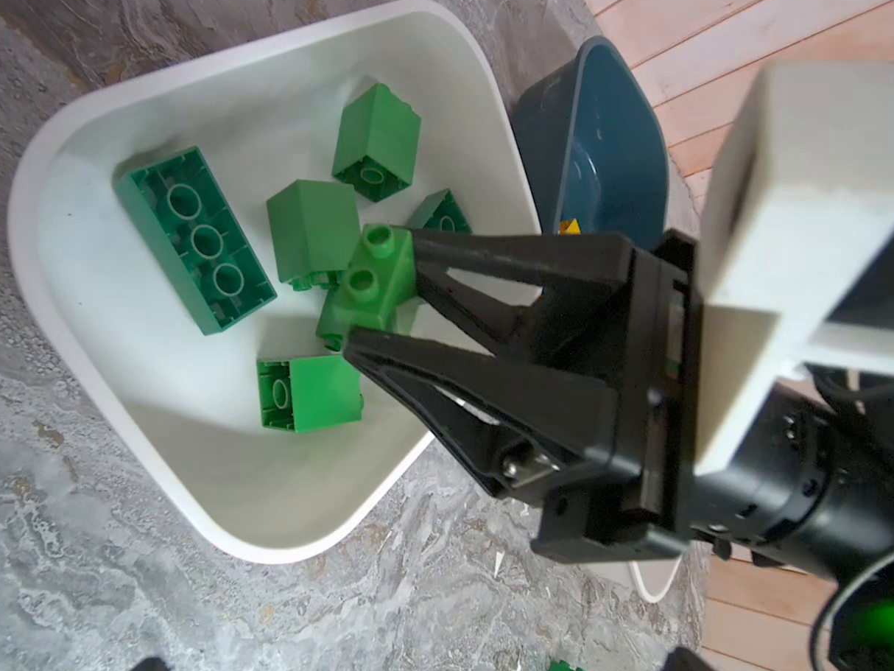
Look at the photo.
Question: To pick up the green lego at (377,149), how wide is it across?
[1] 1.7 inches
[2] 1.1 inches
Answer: 1

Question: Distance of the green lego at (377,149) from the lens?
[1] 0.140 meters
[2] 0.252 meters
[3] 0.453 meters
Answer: 2

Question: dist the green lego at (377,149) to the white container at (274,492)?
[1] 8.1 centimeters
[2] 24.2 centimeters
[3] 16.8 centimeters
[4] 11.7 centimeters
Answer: 3

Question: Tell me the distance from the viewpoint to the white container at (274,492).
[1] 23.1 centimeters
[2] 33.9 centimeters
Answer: 1

